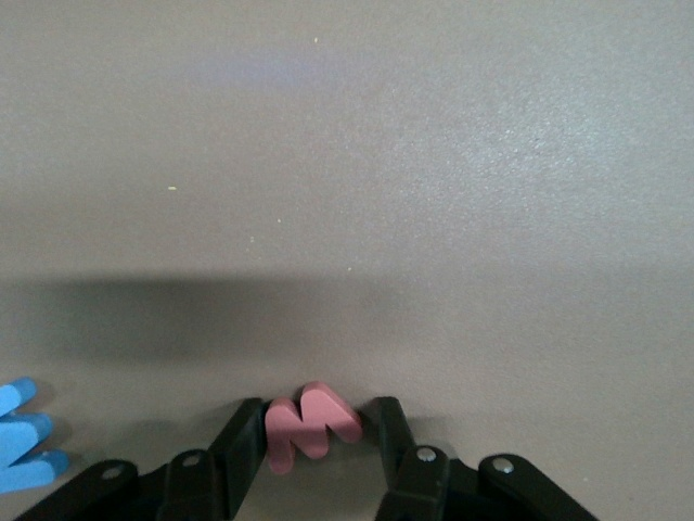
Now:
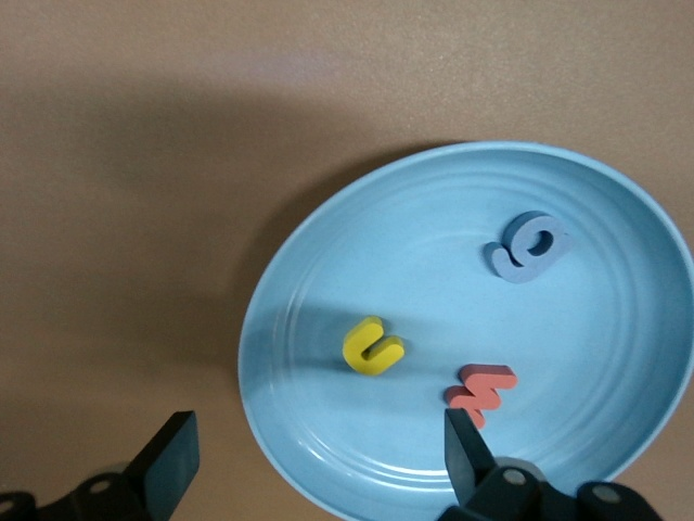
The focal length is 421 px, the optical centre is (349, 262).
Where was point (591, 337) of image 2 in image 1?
out of view
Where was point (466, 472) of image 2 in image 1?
on the gripper
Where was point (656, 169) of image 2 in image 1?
out of view
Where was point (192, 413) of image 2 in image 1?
on the gripper
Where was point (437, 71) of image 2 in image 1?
out of view
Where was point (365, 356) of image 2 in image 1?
out of view
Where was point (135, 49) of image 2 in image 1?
out of view
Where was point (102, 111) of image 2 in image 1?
out of view
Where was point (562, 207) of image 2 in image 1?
out of view
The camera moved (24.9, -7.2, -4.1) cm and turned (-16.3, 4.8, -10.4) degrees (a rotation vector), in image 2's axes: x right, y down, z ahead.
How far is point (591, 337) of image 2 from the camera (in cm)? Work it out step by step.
Same point in image 1: out of view, so can't triangulate
Depth by eye ≈ 19.9 cm
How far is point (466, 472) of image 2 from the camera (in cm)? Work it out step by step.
Same point in image 1: it moves with the camera, so can't triangulate
Depth by eye ≈ 11.9 cm
